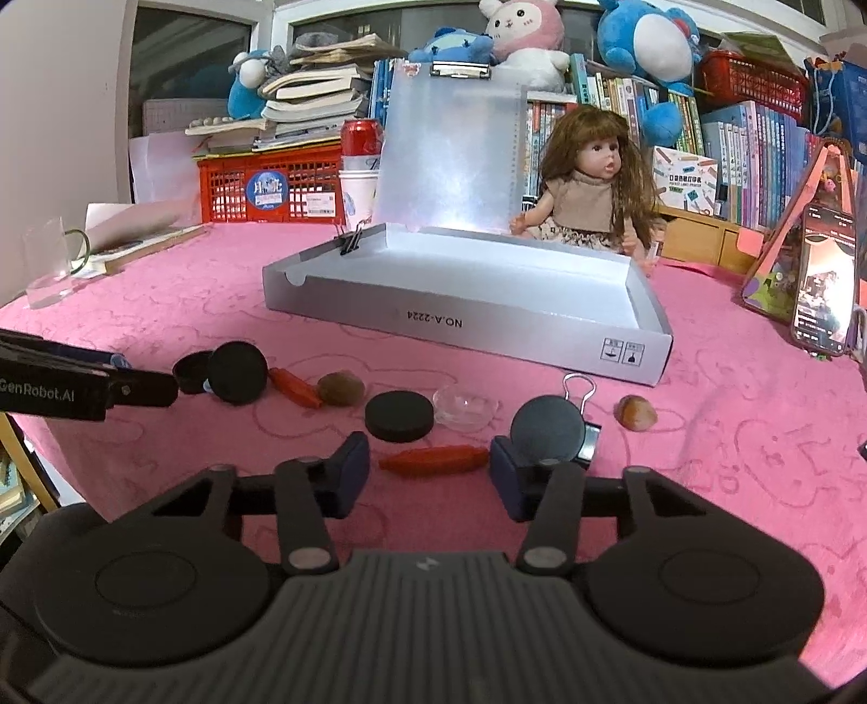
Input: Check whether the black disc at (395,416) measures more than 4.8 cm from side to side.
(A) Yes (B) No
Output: B
